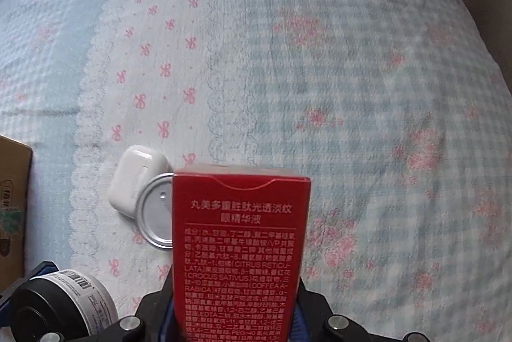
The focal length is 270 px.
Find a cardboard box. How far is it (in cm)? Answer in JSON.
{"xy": [239, 225], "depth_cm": 8.0}
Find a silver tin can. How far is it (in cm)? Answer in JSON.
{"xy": [152, 213], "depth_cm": 18.1}
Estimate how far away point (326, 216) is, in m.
0.195
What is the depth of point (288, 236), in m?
0.081
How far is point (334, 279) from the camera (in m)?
0.188
